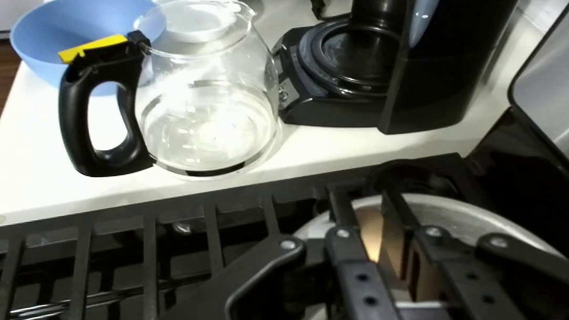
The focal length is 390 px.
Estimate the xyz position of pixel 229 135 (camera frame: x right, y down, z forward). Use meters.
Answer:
(-0.060, -0.027, 0.429)

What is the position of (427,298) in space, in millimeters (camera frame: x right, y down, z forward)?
(41, 40, 111)

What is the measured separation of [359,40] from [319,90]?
4.47 inches

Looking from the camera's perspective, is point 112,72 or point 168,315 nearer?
point 168,315

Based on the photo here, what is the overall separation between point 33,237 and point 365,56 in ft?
1.28

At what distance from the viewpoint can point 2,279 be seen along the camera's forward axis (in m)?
0.29

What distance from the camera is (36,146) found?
1.403ft

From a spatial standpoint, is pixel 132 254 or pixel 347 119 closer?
pixel 132 254

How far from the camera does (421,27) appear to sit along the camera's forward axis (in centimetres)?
35.4

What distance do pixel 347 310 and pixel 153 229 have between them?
26.6 cm

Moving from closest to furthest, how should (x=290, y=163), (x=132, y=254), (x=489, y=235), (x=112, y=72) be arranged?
(x=489, y=235) → (x=112, y=72) → (x=132, y=254) → (x=290, y=163)

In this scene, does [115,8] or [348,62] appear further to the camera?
[115,8]

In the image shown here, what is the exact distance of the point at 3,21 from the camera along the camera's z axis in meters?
2.08

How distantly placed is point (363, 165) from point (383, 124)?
0.06 metres

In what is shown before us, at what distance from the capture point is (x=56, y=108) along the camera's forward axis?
46.8 centimetres

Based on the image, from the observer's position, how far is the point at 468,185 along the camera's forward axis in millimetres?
378

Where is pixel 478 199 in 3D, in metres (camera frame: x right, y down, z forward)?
(0.187, 0.038, 0.368)

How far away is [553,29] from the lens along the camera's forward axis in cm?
28.6

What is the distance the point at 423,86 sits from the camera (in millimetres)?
407

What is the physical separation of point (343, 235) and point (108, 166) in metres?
0.29

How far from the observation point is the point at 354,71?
17.72 inches

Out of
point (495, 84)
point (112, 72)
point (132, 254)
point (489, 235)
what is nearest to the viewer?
point (489, 235)

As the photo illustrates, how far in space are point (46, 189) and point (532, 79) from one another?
1.481 feet
